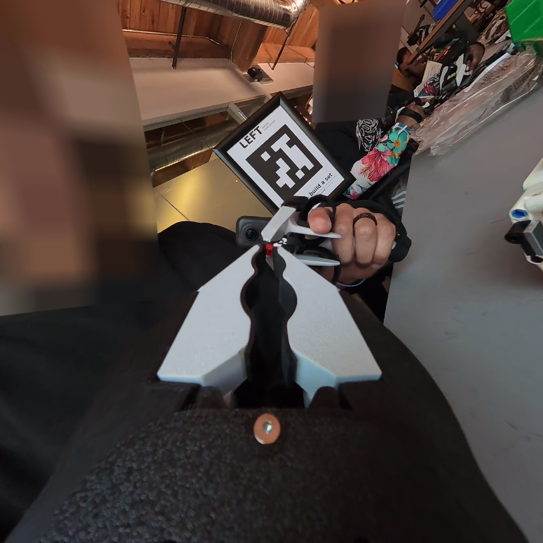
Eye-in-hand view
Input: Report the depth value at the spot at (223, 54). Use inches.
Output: ~133.1 in
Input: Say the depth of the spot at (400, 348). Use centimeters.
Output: ~7.2 cm
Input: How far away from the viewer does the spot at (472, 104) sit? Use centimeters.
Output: ~36.2 cm
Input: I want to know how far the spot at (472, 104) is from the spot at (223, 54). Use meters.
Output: ~4.348 m
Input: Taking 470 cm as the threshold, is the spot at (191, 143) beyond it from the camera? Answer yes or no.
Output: no
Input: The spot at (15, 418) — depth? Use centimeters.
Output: ~20.8 cm
